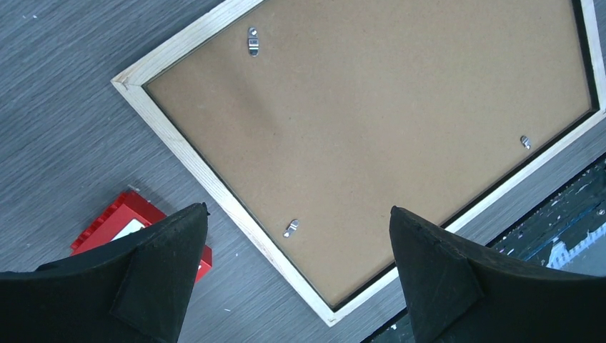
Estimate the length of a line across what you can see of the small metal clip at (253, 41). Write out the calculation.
Physical size: about 2.3 cm
Endpoints: (253, 27), (253, 56)
Apparent size = 56 - 27 = 29 px
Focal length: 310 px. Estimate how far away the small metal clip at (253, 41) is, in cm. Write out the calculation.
Depth = focal length * physical size / apparent size = 310 * 2.3 / 29 = 24.6 cm
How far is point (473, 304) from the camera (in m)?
0.076
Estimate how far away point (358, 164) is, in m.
0.323
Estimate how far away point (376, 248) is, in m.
0.361
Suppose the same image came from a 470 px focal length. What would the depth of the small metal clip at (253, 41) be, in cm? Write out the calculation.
Depth = focal length * physical size / apparent size = 470 * 2.3 / 29 = 37.3 cm
